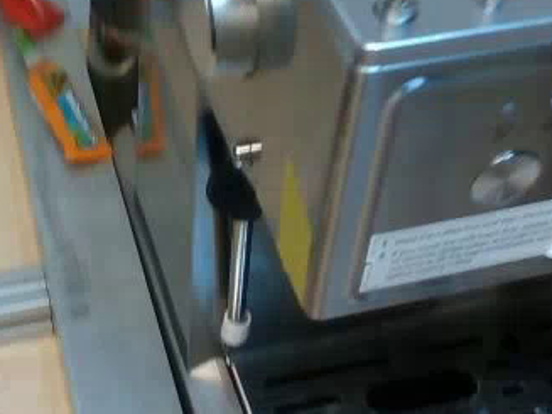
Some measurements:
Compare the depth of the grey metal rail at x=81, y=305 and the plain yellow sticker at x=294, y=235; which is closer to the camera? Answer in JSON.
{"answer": "plain yellow sticker"}

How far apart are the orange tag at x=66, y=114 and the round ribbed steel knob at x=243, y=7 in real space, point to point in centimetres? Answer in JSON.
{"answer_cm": 31.9}

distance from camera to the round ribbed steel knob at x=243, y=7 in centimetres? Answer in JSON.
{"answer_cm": 29.8}

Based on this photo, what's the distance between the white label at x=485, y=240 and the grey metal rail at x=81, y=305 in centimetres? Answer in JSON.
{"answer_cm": 27.1}

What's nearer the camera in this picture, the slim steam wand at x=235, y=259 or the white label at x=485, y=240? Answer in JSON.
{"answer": "white label"}

